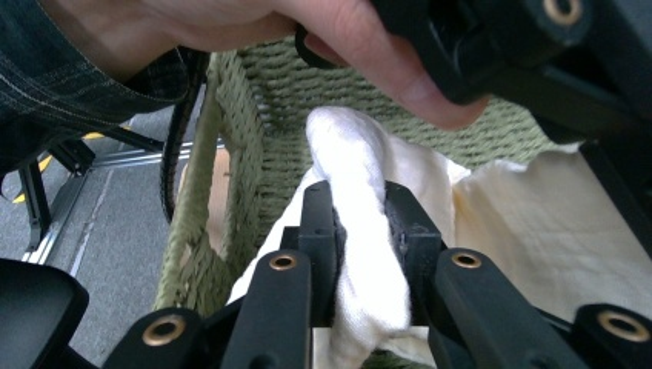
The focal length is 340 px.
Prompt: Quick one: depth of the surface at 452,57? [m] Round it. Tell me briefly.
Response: In camera coordinates, the surface at 452,57 has a depth of 0.07 m.

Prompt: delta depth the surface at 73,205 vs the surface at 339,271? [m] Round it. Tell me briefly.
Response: The surface at 73,205 is farther from the camera than the surface at 339,271 by 1.11 m.

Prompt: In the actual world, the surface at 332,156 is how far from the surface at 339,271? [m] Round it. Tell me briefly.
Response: The distance of the surface at 332,156 from the surface at 339,271 is about 0.04 m.

